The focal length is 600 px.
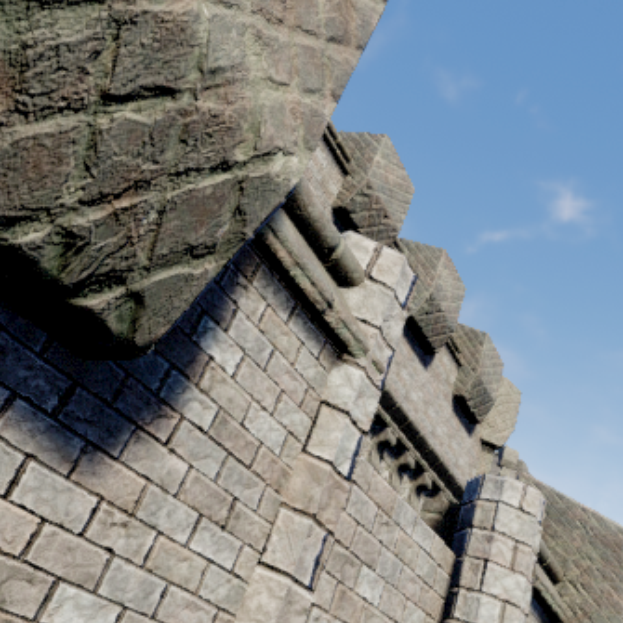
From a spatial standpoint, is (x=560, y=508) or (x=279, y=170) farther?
(x=560, y=508)

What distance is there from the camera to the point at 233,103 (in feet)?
5.14

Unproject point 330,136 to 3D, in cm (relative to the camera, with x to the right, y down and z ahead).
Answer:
(30, -289, 1009)

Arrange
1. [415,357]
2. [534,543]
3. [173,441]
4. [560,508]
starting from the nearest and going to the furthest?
[173,441]
[534,543]
[560,508]
[415,357]

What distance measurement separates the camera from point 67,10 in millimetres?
1272

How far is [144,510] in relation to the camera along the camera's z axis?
6.18ft

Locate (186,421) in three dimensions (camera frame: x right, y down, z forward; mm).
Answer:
(-436, 386, 2046)

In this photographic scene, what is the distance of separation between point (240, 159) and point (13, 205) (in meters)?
0.59

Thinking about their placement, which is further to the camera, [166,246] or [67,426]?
[67,426]

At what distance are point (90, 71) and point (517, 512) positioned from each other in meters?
4.70

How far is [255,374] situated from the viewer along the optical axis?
234 centimetres

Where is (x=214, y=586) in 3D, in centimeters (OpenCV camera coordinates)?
(-35, 100, 211)

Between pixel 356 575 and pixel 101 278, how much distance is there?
9.64 feet

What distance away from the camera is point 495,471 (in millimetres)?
52734

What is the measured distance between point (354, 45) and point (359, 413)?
1.56 m

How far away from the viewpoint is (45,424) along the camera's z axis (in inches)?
64.3

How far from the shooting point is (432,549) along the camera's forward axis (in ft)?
14.9

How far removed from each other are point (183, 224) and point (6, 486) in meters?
0.84

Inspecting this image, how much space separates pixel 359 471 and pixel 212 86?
110 inches

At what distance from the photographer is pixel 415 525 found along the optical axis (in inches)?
171

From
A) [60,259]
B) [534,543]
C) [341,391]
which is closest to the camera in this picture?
[60,259]

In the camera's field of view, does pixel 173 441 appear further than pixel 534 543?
No

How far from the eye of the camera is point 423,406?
41.7ft
